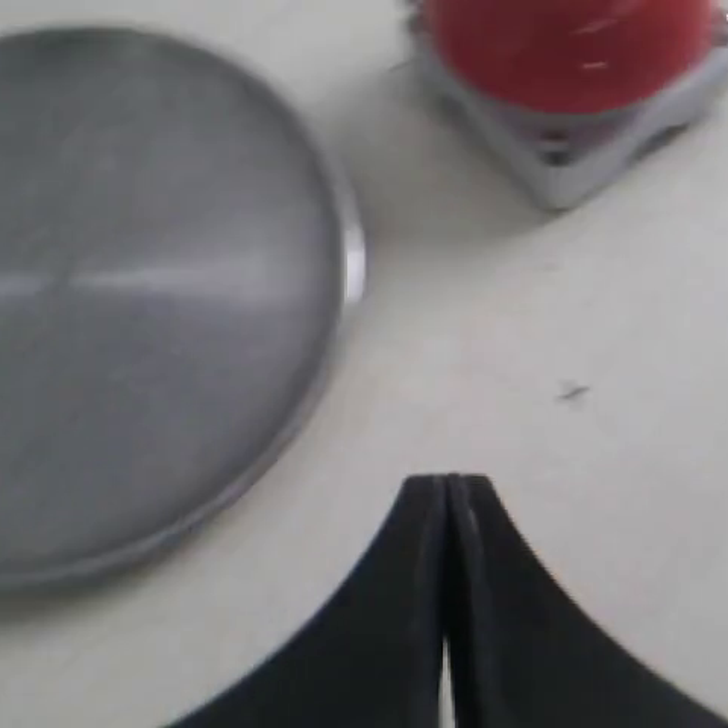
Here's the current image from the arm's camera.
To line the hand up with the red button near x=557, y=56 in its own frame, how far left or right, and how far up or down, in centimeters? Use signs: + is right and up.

+3.0, +7.0

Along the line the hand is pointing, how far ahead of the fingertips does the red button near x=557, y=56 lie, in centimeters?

12.3

